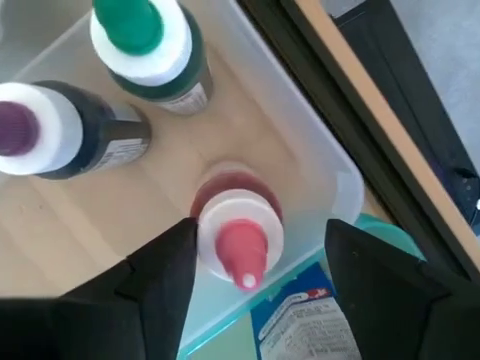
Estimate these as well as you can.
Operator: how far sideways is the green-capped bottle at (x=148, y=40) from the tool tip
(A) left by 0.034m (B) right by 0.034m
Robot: (A) left by 0.034m
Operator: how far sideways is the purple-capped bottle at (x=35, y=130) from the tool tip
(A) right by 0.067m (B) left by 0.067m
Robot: (B) left by 0.067m
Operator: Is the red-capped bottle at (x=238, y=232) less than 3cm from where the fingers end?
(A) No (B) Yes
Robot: (B) Yes
